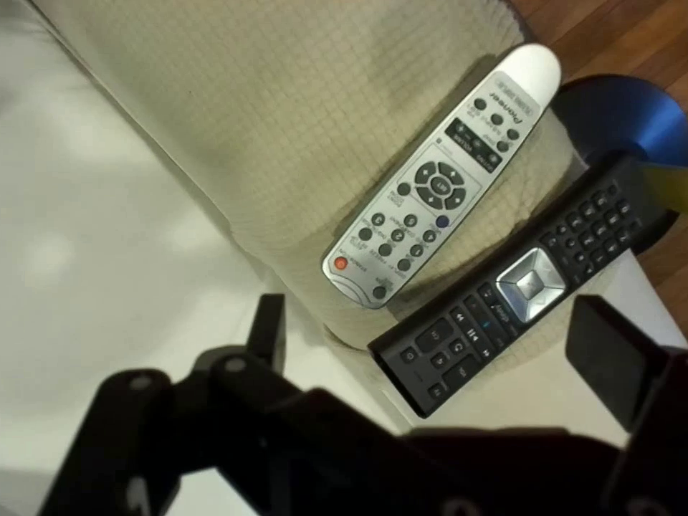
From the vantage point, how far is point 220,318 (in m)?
0.520

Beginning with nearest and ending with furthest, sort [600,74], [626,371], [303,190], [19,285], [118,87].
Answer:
[626,371], [303,190], [118,87], [19,285], [600,74]

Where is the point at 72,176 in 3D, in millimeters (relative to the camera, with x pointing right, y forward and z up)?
(-242, 461, 73)

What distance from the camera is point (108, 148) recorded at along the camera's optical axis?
461 millimetres

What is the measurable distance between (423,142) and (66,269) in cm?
37.0

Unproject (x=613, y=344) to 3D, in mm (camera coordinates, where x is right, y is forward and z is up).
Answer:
(68, 136, -22)

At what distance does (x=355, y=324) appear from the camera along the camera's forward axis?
0.363 metres

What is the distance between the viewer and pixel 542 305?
0.978 feet

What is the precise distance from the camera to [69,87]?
443mm

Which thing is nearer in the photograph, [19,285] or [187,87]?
[187,87]

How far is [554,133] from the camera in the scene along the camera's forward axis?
333mm

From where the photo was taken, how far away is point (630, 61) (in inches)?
37.15

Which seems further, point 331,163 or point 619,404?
point 331,163

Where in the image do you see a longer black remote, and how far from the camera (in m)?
[501,294], 0.291 m

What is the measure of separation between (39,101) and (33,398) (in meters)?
0.286

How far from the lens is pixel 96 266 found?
0.484m

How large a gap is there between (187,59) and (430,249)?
17.1 cm

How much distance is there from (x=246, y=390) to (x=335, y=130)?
0.682ft
